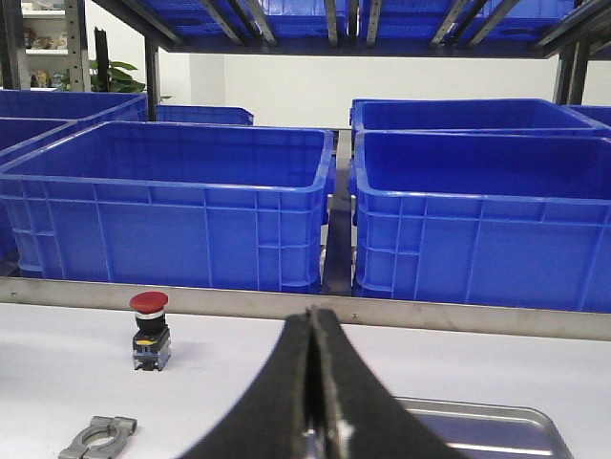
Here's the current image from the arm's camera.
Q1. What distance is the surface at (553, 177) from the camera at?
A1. 812 mm

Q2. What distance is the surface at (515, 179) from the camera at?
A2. 823 mm

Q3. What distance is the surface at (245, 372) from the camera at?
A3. 499 mm

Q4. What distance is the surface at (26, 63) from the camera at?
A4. 1378 mm

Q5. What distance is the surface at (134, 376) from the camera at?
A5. 489 mm

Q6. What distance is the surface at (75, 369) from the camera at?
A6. 500 mm

